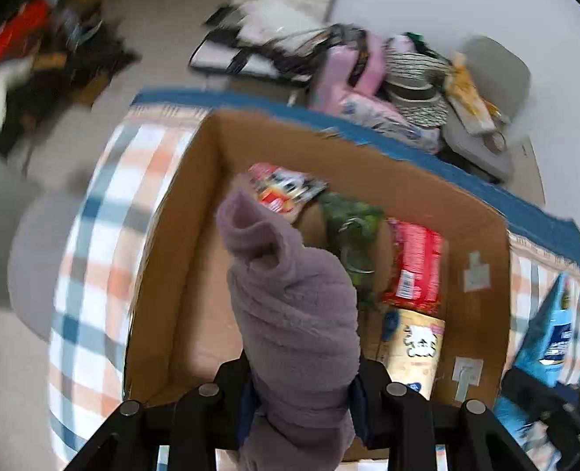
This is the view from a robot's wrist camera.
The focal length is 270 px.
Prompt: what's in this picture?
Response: A black gripper with a bundled mauve cloth over an open cardboard box that has a few colourful packets in it, on a checked tablecloth.

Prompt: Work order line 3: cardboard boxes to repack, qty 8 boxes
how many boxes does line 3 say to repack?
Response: 8 boxes

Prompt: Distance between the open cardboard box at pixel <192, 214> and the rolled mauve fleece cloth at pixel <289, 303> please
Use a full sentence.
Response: A string stretched from the open cardboard box at pixel <192, 214> to the rolled mauve fleece cloth at pixel <289, 303> would measure 0.180 metres.

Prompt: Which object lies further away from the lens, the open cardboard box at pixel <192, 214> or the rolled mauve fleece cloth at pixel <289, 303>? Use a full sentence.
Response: Looking at the open cardboard box at pixel <192, 214> and the rolled mauve fleece cloth at pixel <289, 303>, the one further back is the open cardboard box.

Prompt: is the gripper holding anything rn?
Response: Yes, it has a bundled mauve cloth between its fingers.

